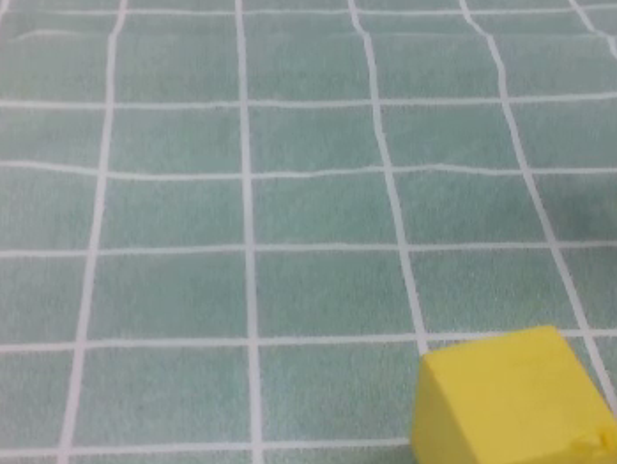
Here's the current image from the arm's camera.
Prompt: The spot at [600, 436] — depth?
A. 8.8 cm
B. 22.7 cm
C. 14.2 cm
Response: B.

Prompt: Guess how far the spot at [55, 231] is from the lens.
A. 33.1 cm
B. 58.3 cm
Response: A.

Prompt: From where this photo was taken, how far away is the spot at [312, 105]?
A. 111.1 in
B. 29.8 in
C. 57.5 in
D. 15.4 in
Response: D.

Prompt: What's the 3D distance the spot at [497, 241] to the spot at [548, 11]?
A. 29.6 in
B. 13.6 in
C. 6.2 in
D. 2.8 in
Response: C.

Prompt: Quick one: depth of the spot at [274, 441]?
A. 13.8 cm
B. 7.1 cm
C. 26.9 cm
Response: C.

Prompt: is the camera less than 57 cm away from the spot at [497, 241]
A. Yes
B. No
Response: A.

